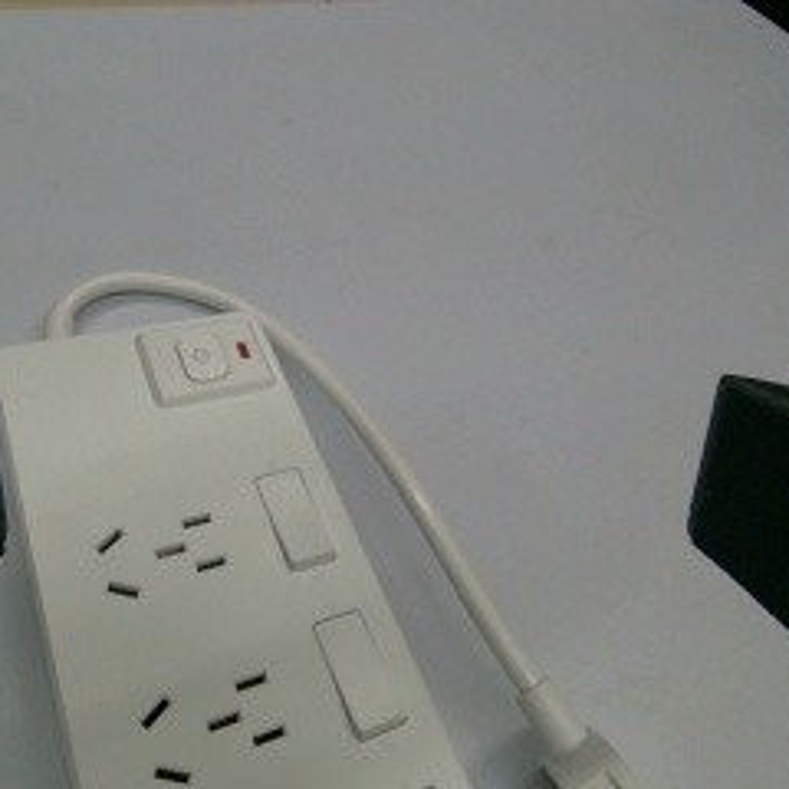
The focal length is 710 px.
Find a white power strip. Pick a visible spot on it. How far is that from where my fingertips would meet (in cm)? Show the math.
Where the fingertips would meet: at (364, 435), depth ~ 11.2 cm
White power strip: at (238, 682), depth ~ 17.0 cm
Ahead = object depth - fingertip depth = 17.0 - 11.2 = 5.8 cm
Right of the fingertips ~ -2.4 cm
Down from the fingertips ~ 6.2 cm
Total distance = sqrt(ahead**2 + right**2 + down**2) = sqrt(5.8**2 + (-2.4)**2 + 6.2**2) = 8.8 cm
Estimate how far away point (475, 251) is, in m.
0.32
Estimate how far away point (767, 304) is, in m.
0.34
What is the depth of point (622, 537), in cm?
24.8
